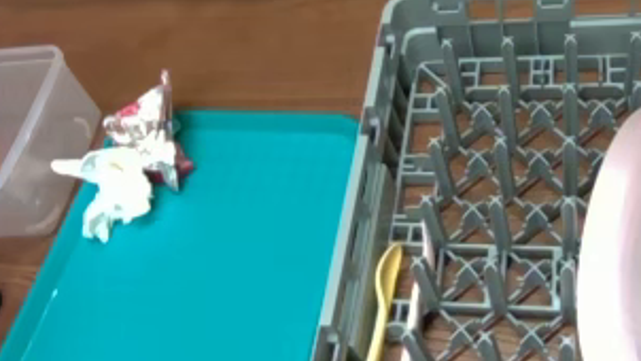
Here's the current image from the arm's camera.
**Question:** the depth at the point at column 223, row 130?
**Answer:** approx. 74.4 centimetres

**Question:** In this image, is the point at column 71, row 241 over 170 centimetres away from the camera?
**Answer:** no

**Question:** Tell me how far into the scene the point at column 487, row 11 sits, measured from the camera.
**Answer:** approx. 61.9 centimetres

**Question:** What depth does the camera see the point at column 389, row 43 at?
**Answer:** approx. 61.5 centimetres

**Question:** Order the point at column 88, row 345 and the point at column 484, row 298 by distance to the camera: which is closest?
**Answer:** the point at column 484, row 298

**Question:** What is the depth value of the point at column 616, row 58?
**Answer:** approx. 61.5 centimetres

